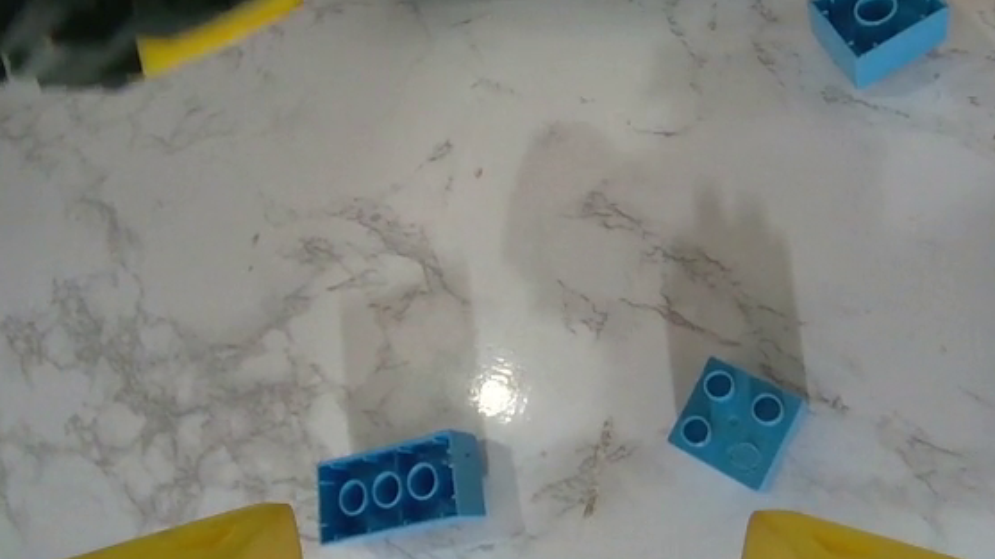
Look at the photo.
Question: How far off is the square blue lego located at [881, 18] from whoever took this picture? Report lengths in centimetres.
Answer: ~23.2 centimeters

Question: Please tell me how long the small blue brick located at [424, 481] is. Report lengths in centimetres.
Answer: ~6.6 centimeters

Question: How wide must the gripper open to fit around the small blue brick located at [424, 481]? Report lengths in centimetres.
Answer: ~3.0 centimeters

